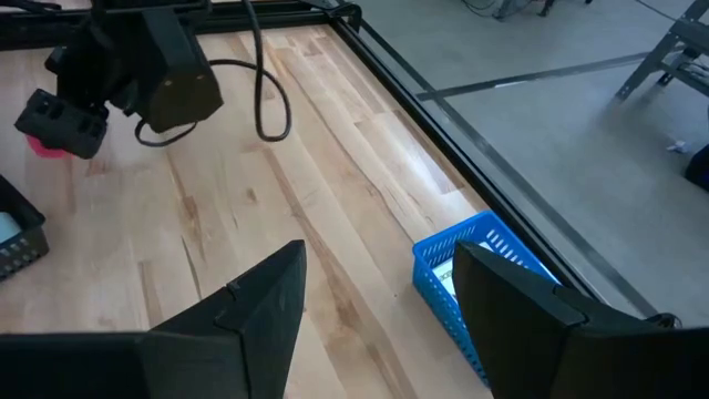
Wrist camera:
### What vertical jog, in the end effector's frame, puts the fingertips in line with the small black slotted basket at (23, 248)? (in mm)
Shift 93 millimetres down.

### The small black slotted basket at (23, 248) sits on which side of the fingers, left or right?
Confirmed: left.

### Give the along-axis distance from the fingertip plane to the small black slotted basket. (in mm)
The small black slotted basket: 173 millimetres.

